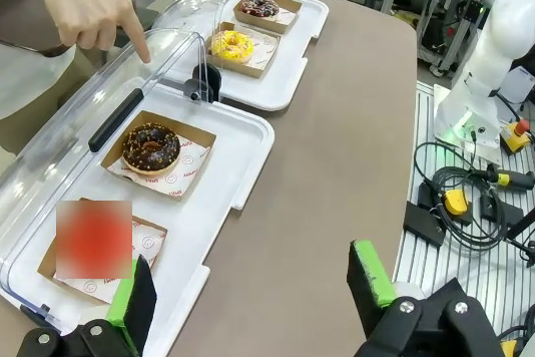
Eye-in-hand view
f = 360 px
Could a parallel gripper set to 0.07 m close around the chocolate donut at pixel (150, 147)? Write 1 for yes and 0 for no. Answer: 0
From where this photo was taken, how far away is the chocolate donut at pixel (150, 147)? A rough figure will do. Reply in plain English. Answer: Seen from the camera, the chocolate donut at pixel (150, 147) lies at a depth of 0.57 m.
